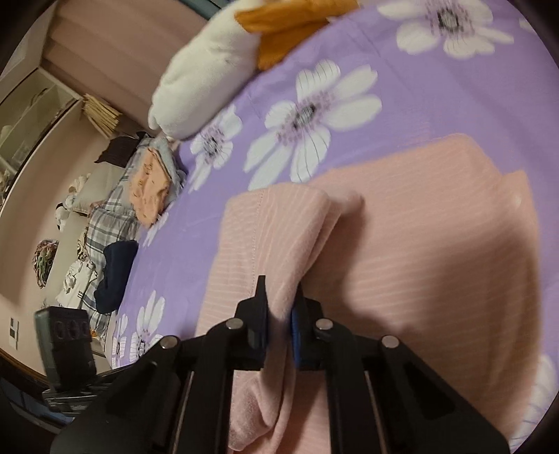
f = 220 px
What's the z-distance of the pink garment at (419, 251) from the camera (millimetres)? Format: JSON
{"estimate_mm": 102}
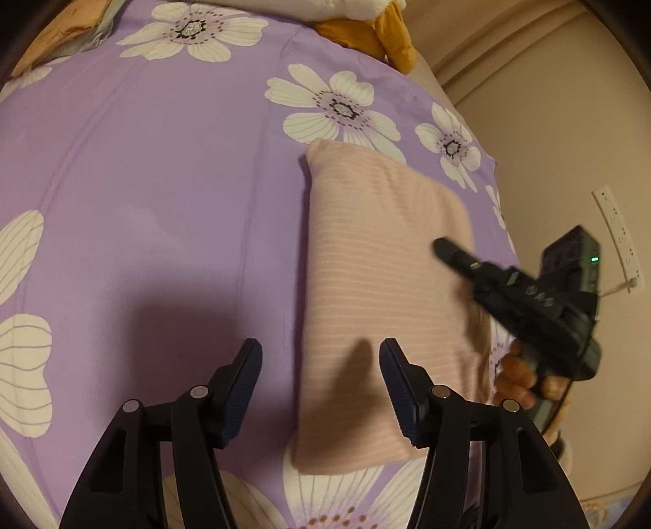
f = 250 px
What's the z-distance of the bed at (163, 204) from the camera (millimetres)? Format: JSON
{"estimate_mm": 136}
